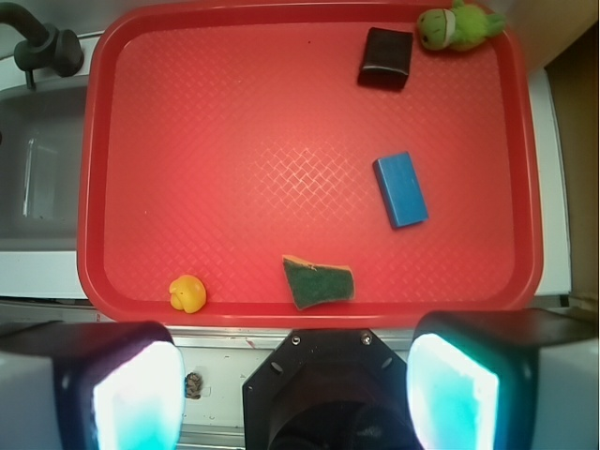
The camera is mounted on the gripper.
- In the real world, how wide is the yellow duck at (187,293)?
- 0.03 metres.
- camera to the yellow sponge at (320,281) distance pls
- 0.26 metres.
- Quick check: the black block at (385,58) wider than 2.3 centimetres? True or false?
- True.
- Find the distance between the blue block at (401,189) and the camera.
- 0.27 metres.
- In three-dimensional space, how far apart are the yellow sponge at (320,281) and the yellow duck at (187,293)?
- 0.11 metres.
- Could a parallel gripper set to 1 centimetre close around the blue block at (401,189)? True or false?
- False.
